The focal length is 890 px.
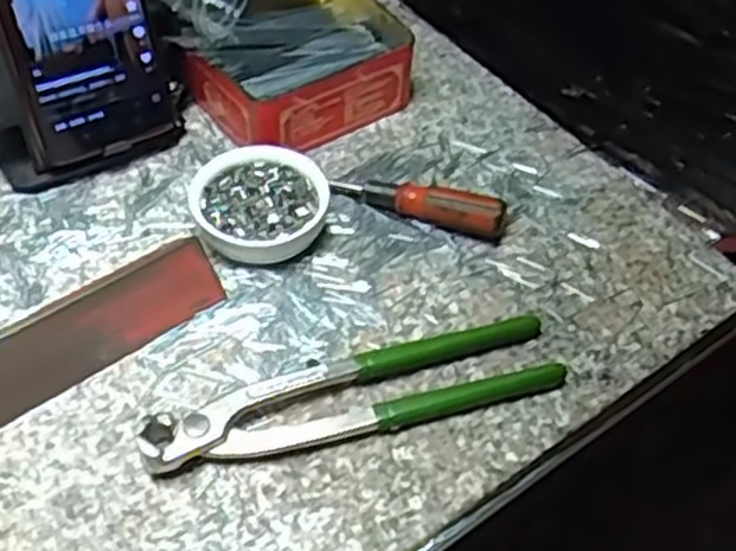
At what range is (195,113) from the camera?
0.560 metres

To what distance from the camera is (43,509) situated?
15.08 inches

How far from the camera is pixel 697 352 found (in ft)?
1.552

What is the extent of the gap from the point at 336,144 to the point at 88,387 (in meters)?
0.219

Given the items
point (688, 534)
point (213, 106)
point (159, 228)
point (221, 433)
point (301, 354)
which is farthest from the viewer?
point (688, 534)

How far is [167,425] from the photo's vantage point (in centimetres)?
39.8

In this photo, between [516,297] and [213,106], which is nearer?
[516,297]

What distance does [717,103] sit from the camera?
568 millimetres

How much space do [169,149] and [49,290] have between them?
0.123 meters

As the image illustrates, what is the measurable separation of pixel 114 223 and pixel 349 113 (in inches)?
6.13

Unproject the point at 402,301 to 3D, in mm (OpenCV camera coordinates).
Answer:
(19, 14, 470)

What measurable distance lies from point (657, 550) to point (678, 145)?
45.4 centimetres

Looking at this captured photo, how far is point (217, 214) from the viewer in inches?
18.97

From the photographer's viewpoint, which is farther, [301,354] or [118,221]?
[118,221]

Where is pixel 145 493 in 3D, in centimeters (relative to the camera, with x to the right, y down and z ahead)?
(-9.6, 9.4, 39.1)

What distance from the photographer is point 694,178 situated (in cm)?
56.5

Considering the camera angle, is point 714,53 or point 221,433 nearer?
point 221,433

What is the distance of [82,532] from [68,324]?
0.321 feet

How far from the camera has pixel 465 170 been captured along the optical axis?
54.3cm

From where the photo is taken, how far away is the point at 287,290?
471 mm

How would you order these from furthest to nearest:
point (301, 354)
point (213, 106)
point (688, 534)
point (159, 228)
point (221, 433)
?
point (688, 534) > point (213, 106) > point (159, 228) > point (301, 354) > point (221, 433)

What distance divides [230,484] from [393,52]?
295 millimetres

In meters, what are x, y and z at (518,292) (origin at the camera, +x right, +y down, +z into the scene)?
(0.082, 0.009, 0.479)
